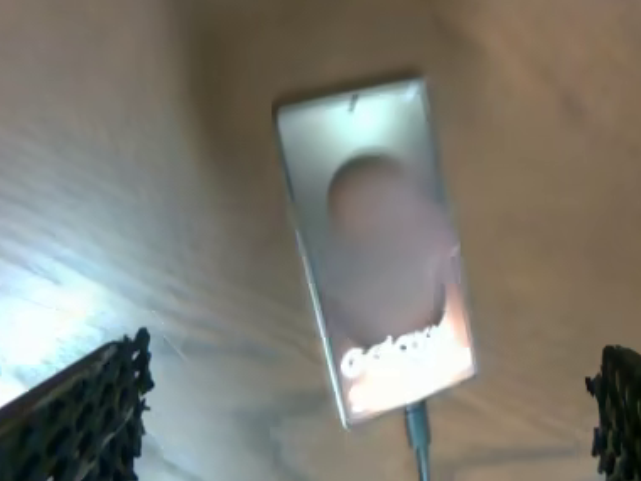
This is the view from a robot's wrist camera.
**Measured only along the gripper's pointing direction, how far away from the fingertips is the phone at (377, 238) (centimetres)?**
I'd say 16.0 cm.

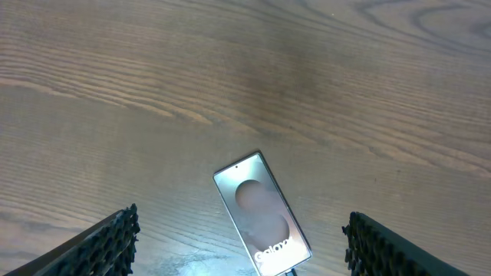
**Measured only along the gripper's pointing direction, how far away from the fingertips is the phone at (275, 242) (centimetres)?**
I'd say 17.9 cm.

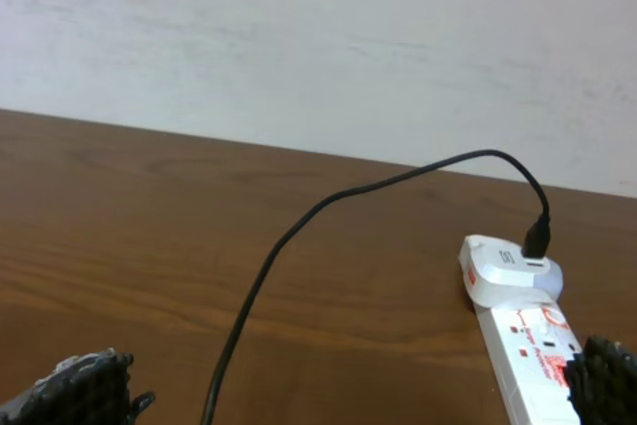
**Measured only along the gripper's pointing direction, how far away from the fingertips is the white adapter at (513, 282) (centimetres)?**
I'd say 21.3 cm.

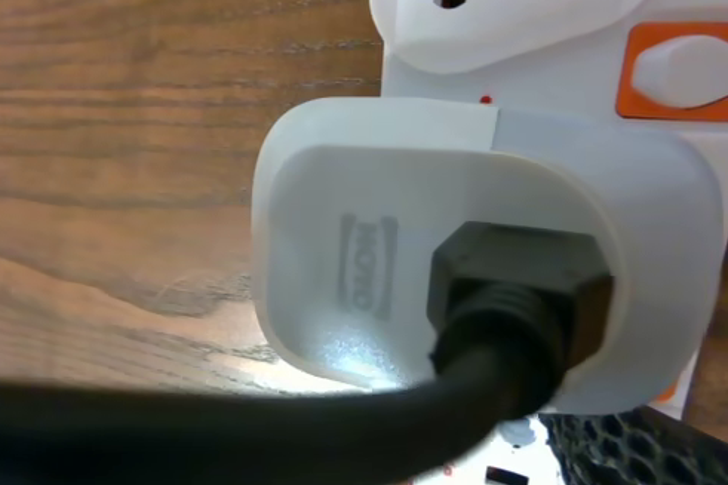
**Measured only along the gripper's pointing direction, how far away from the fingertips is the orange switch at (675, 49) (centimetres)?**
I'd say 1.4 cm.

